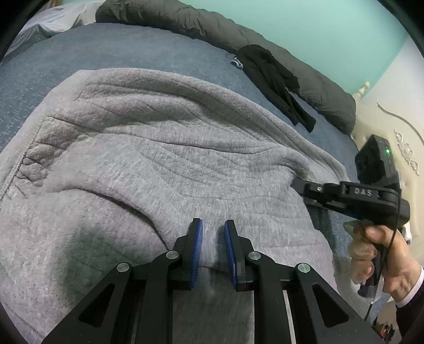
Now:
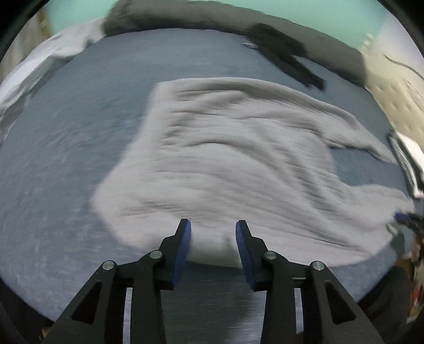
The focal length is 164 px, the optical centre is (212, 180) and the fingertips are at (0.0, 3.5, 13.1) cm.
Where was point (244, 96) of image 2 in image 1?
[194, 110]
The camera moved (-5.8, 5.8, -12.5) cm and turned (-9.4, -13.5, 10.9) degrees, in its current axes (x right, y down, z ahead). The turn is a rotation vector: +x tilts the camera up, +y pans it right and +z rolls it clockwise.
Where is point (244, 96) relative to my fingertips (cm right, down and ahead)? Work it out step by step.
Same point in image 1: (194, 110)
Lens distortion: too large to triangulate
Depth by eye ≈ 29.2 cm
Right of the camera ≈ 6.4 cm
Down from the camera ≈ -16.6 cm
Offset = (right, down, depth) - fingertips = (6.4, -16.6, 29.2) - (0.0, 3.5, 13.1) = (6.4, -20.1, 16.1) cm
Between the fingers? no
